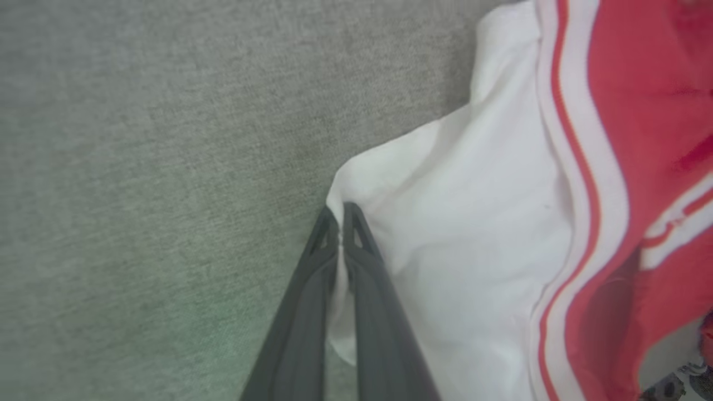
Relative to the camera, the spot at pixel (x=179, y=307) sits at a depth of 9.5 centimeters.
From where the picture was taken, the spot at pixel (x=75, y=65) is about 8.9 centimeters away.
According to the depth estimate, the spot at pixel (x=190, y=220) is 9.4 centimeters from the camera.
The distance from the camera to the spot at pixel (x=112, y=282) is 9.1 centimeters.
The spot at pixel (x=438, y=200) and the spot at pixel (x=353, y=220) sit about 3.1 centimeters from each other.
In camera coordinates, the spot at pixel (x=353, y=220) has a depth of 9.0 centimeters.
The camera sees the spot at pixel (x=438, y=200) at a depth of 9.5 centimeters.
